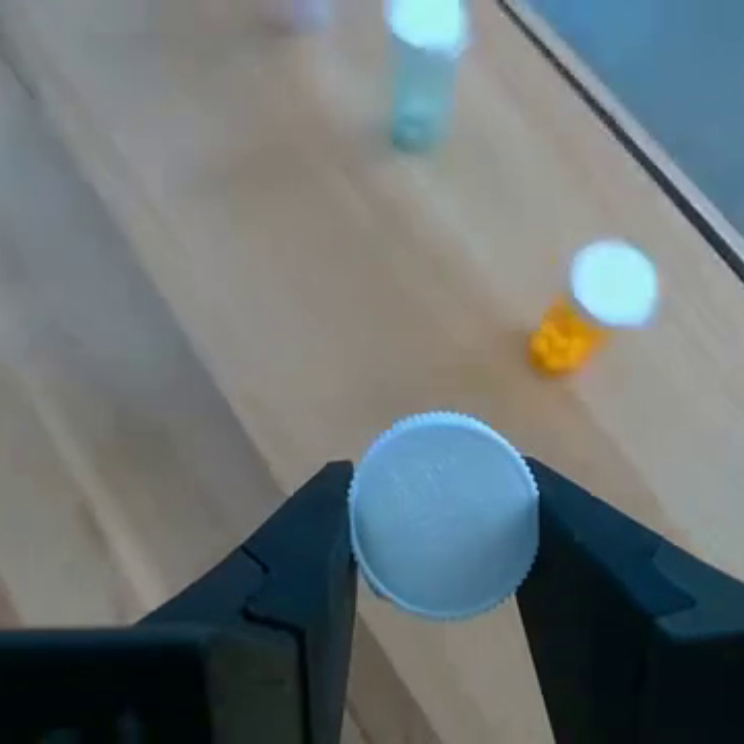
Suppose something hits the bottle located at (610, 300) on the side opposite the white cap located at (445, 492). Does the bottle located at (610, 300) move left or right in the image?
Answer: left
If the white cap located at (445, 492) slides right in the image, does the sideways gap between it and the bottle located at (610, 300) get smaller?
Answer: yes
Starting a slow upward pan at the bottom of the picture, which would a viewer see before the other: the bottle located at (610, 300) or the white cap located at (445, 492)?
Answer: the white cap
